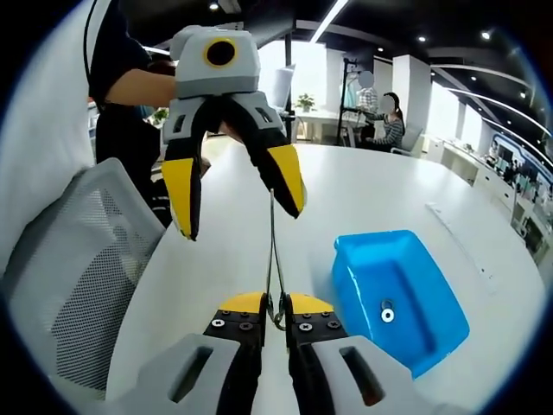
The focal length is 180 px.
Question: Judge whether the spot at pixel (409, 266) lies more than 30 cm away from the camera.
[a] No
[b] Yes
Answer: a

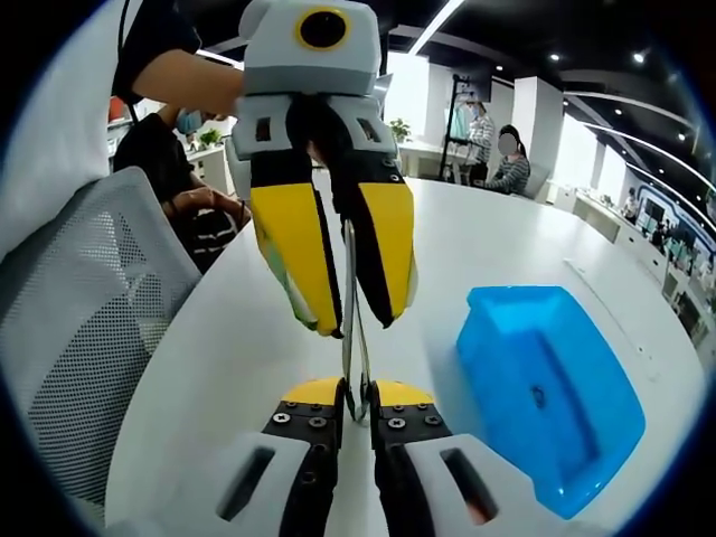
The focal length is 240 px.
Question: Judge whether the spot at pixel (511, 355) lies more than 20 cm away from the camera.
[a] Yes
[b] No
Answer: b

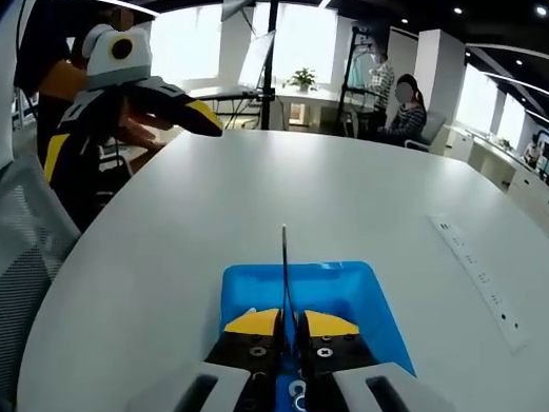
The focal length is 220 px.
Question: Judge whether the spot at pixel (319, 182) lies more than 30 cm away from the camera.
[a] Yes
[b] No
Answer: a

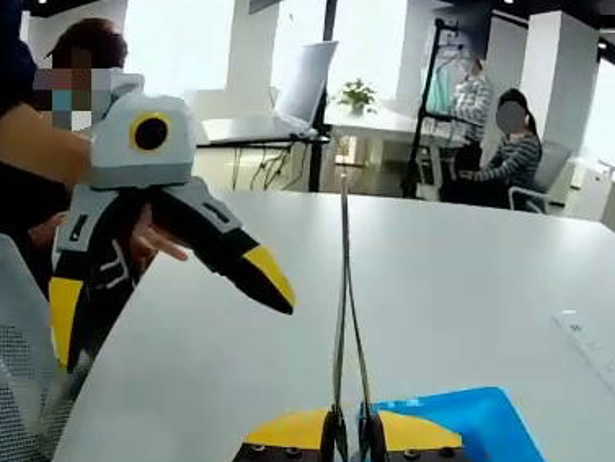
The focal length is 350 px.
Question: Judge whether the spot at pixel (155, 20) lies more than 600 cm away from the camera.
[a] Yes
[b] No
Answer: b

